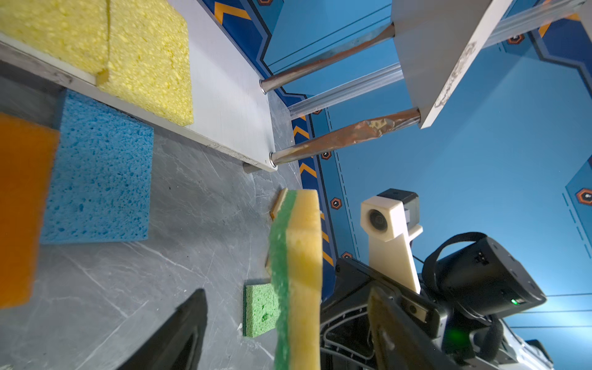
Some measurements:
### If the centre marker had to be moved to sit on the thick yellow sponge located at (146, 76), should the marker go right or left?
left

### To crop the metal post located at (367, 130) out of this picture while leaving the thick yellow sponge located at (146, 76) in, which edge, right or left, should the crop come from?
right

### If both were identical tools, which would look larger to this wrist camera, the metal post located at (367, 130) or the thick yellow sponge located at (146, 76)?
the thick yellow sponge

